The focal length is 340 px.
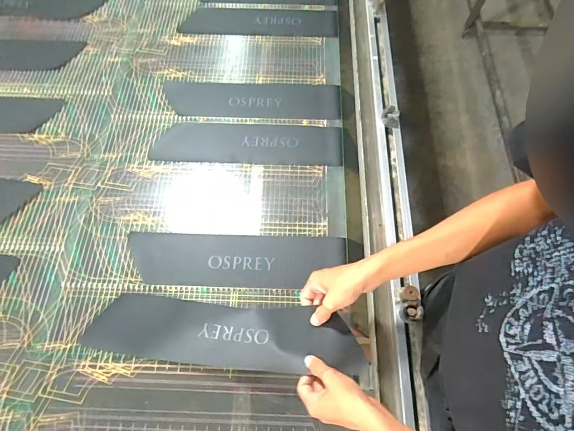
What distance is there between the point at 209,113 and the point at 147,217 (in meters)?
0.28

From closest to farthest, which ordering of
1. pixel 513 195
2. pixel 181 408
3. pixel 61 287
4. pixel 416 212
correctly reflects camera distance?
pixel 513 195
pixel 181 408
pixel 61 287
pixel 416 212

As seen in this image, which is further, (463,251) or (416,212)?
(416,212)

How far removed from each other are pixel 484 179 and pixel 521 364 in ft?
5.77

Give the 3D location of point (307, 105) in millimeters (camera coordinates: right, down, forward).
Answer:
(49, -262, 808)

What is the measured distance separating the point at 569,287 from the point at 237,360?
0.47m

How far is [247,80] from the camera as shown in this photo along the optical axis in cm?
83.7

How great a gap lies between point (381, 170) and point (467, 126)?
4.418 ft

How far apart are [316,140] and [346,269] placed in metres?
0.37

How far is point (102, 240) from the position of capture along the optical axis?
2.220ft

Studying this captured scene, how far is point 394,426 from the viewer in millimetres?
409

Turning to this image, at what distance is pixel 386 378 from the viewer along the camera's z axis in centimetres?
57.1

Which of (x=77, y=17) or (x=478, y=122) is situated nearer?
(x=77, y=17)

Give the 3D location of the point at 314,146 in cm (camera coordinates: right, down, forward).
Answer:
(6.2, -15.4, 76.1)

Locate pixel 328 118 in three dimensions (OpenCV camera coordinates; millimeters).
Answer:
(96, -226, 793)

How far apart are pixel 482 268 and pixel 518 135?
158 mm

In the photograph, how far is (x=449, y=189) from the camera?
1825 mm

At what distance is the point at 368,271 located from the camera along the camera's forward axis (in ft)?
1.53

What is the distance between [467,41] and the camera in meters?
2.10

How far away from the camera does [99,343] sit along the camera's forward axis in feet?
1.94

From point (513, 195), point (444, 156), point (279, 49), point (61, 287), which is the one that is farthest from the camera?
point (444, 156)

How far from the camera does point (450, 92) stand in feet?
6.30

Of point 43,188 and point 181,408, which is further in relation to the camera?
point 43,188
